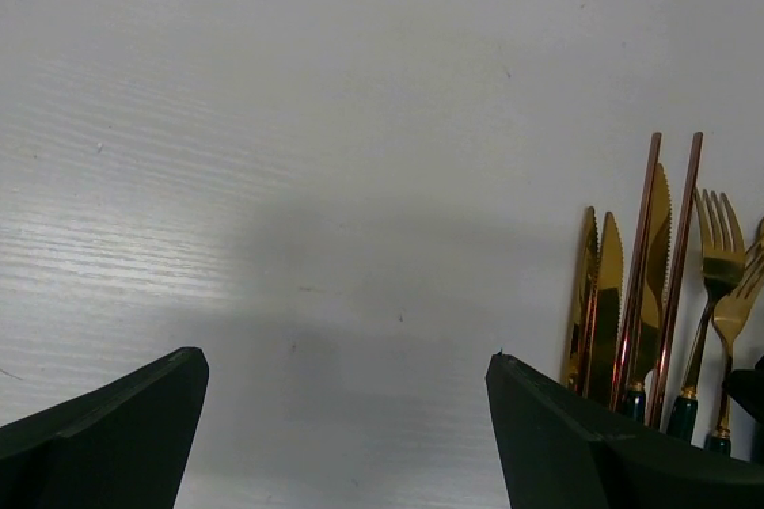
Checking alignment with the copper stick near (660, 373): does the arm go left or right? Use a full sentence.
Relative to the end effector, the copper stick near (660, 373) falls on the right.
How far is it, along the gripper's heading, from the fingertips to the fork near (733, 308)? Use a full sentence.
Along the gripper's pointing direction, the fork near (733, 308) lies ahead of the fingertips by 9.7 cm.
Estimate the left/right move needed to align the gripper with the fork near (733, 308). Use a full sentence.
The left/right gap between the gripper fingers and the fork near (733, 308) measures 20.3 cm right.
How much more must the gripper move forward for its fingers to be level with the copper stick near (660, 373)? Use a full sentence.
The forward offset of the copper stick near (660, 373) from the gripper's fingertips along the approach axis is 6.6 cm.
